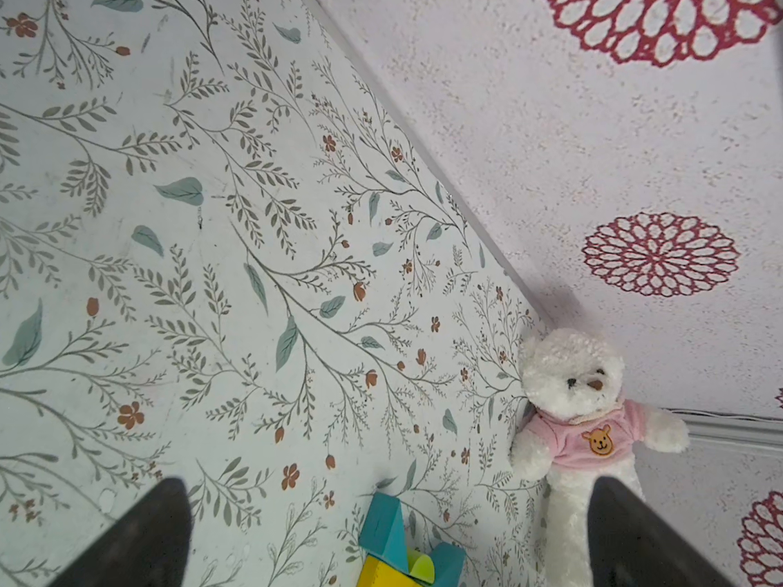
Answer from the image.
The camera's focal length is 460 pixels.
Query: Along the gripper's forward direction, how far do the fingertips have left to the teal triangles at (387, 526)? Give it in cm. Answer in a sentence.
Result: Moving straight along its axis, the tool tip reaches the level of the teal triangles at (387, 526) after 18.1 cm.
